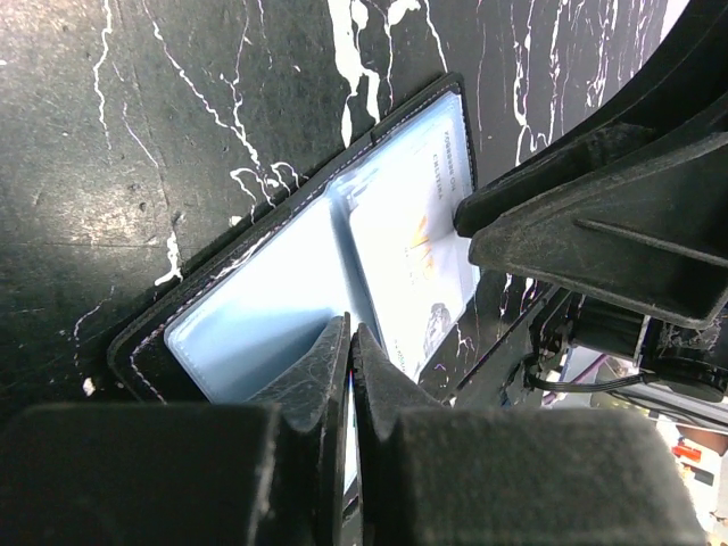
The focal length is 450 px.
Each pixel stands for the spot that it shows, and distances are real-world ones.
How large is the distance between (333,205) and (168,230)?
5.1 centimetres

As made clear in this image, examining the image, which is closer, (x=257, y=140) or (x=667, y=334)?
(x=257, y=140)

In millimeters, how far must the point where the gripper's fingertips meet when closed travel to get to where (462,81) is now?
114

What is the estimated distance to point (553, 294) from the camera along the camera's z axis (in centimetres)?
38.4

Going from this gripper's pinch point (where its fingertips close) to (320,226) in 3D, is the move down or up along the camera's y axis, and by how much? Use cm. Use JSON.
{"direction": "up", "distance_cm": 3.3}

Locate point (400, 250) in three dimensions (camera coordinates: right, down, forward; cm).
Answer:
(1.6, -0.9, 15.7)

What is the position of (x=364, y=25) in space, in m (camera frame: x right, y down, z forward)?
(0.003, -0.076, 0.135)

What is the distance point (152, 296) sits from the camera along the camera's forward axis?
10.2 centimetres

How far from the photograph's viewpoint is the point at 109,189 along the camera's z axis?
0.090m

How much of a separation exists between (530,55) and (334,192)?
16.7 centimetres

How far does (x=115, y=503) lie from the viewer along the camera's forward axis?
0.030m

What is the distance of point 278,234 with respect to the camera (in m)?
0.122

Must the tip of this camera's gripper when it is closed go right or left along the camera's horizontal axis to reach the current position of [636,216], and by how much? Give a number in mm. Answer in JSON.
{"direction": "right", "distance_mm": 93}

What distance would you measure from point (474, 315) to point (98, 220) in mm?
206

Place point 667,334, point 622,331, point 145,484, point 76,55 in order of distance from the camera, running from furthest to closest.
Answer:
point 622,331 > point 667,334 > point 76,55 > point 145,484

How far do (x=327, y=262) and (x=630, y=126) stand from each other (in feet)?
0.401

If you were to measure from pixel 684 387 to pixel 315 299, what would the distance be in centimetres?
34.6

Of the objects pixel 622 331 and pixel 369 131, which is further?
pixel 622 331

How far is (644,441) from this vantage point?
0.033 m

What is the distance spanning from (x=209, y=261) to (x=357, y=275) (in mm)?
54

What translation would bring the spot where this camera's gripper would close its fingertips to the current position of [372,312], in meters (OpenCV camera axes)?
(0.008, -0.006, 0.008)

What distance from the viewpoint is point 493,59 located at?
20.2 cm

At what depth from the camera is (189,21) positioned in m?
0.094

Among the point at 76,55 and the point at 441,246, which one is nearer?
the point at 76,55

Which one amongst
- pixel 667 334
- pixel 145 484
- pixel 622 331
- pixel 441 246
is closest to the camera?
pixel 145 484

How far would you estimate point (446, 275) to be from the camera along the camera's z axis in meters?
0.188

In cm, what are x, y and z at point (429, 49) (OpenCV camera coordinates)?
(2.7, -8.3, 16.3)
